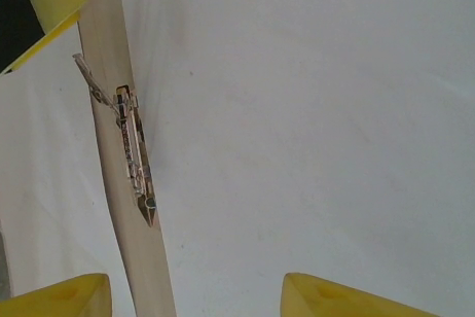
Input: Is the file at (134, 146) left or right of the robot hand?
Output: Left
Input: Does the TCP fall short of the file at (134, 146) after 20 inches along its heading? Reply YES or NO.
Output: NO
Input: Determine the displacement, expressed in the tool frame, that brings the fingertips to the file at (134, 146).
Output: 1.8 inches left, 2.3 inches down, 7.5 inches forward
